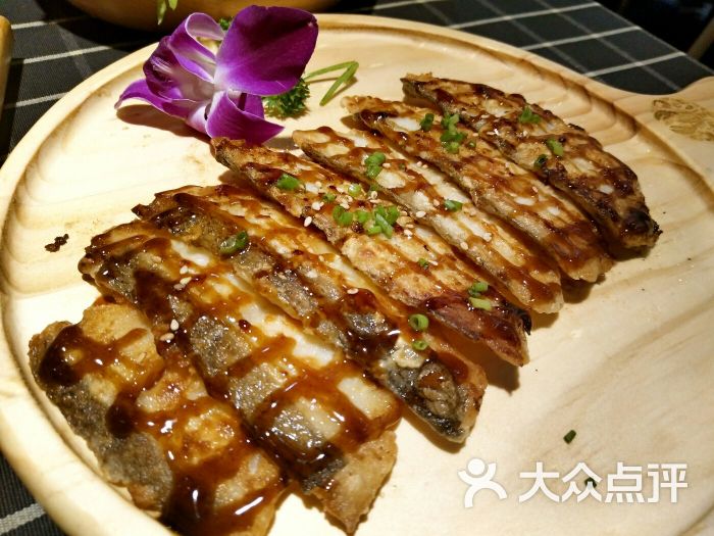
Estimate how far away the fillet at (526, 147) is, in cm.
21.1
